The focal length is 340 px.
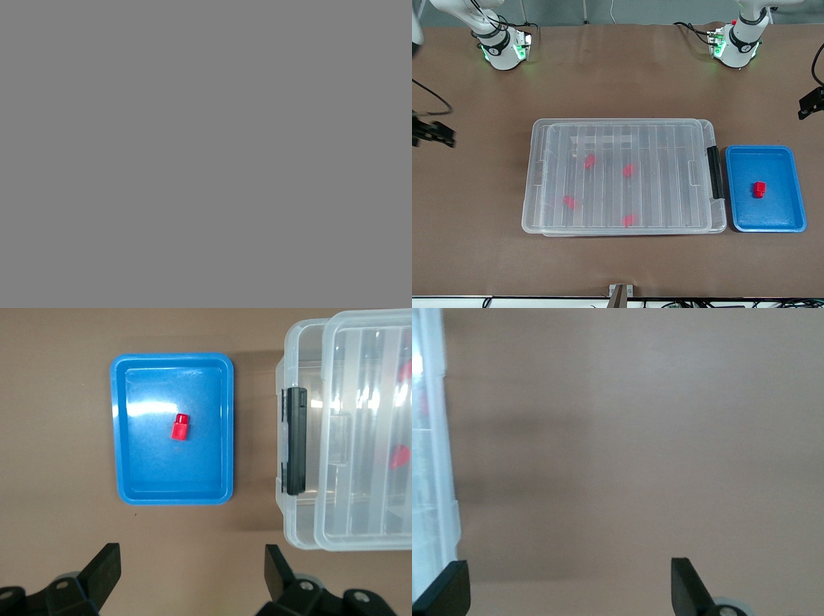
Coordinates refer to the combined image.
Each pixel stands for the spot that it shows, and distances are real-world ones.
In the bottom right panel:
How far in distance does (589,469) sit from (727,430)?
0.219 metres

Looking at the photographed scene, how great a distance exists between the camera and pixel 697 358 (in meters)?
0.507

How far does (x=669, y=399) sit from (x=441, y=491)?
335 mm

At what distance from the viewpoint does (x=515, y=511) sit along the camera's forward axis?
1.747 feet

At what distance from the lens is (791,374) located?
0.523m

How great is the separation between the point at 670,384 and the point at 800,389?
0.198m

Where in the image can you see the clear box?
(432, 332)

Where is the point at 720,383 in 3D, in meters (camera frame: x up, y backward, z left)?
(0.118, -0.517, -0.153)

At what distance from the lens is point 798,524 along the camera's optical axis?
57.4cm

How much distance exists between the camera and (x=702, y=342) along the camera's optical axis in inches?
19.79

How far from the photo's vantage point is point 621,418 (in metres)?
0.516

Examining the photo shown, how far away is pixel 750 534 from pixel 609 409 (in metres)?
0.303

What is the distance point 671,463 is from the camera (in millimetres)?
537

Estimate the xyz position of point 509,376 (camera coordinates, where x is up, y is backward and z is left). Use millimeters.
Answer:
(126, -490, 160)

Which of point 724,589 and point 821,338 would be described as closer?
point 821,338

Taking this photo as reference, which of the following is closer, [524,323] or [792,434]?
[524,323]

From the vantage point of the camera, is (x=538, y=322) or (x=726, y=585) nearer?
(x=538, y=322)

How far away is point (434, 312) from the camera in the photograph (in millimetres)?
293
